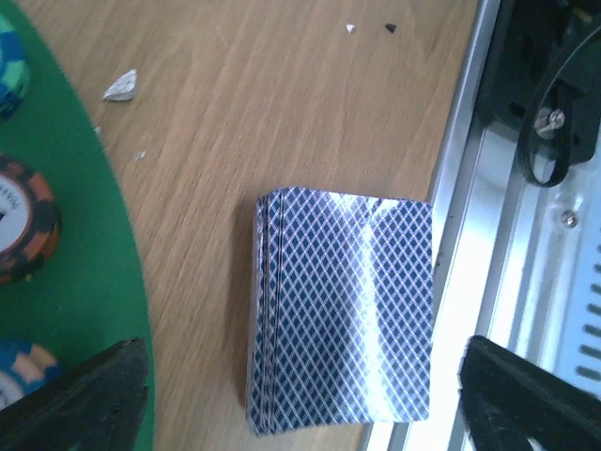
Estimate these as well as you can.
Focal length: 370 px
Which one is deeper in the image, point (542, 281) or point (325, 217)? Point (542, 281) is further away.
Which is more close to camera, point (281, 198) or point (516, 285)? Point (281, 198) is closest.
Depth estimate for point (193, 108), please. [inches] Around 5.9 inches.
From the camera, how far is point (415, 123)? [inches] It's roughly 7.0 inches from the lens.
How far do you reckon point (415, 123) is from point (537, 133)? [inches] ~2.6 inches
